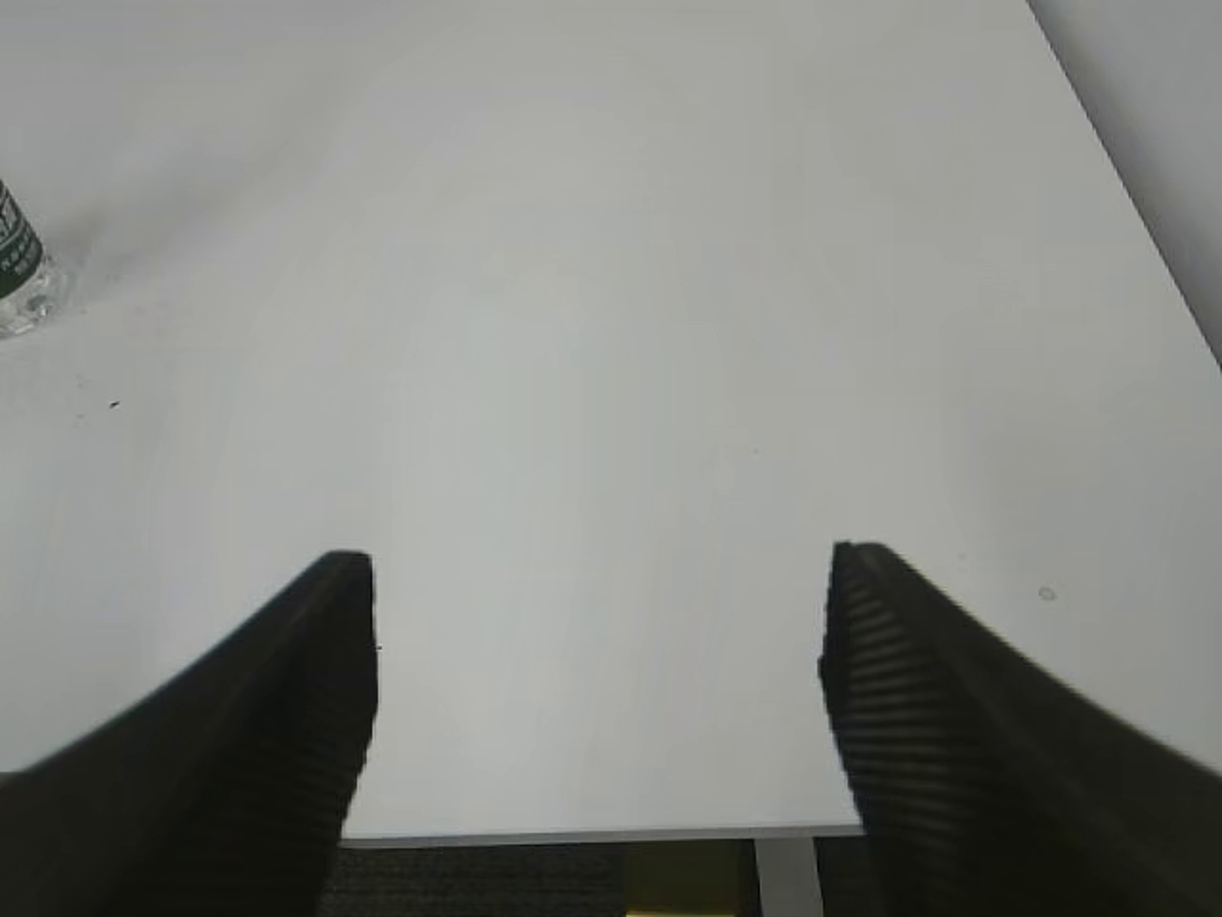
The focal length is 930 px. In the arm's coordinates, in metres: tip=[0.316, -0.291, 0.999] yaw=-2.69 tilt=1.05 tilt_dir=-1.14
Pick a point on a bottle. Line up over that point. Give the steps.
Bottle: at (31, 277)
Going straight down, the gripper lands at: (570, 912)
Gap right in the image ~ -0.243 m
Gap up in the image ~ 0.253 m
Image right, in the arm's axes = (cos(yaw), sin(yaw)) = (cos(-2.69), sin(-2.69)) = (-0.900, -0.436)
Image up, in the arm's axes = (-sin(yaw), cos(yaw)) = (0.436, -0.900)
Move = gap right * image right + gap up * image up = -0.243 * (-0.900, -0.436) + 0.253 * (0.436, -0.900) = (0.329, -0.122) m
Goal = tip + move = (0.316, -0.291) + (0.329, -0.122) = (0.645, -0.413) m
Length of the move = sqrt(0.329**2 + (-0.122)**2) = 0.351 m
Lined up before moving (within 0.02 m)? 0.351 >= 0.02, so no
